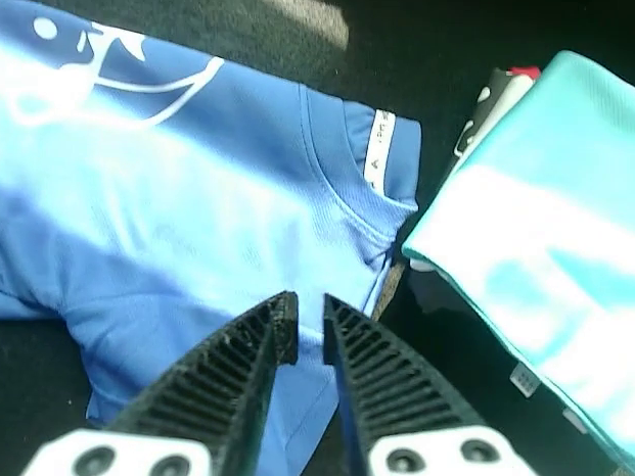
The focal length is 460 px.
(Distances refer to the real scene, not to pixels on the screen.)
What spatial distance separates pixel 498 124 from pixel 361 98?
0.086 meters

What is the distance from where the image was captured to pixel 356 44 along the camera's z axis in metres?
0.282

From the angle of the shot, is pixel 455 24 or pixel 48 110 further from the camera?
pixel 455 24

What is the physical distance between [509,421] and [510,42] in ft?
0.776

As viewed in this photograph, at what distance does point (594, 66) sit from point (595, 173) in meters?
0.060

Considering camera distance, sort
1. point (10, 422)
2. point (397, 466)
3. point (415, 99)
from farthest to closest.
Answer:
point (415, 99)
point (10, 422)
point (397, 466)

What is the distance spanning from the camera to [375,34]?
286 mm

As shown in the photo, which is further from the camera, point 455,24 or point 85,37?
point 455,24

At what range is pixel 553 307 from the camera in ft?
0.633

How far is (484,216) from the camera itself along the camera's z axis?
0.198m

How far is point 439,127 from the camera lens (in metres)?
0.287

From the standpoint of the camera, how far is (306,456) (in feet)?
0.764

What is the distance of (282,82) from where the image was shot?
0.253 meters

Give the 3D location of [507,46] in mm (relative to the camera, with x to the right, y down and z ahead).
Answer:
(125, -126, 308)

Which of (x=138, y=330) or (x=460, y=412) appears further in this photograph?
(x=138, y=330)

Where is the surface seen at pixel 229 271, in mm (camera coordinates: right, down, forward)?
(-46, 17, 241)

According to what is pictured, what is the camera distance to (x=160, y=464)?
0.072 metres

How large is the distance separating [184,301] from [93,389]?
5.8cm

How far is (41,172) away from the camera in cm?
22.8

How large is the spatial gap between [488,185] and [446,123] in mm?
97

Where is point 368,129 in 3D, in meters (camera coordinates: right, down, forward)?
(0.028, -0.060, 0.254)

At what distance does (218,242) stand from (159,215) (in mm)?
33

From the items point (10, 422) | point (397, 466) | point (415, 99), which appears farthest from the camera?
point (415, 99)
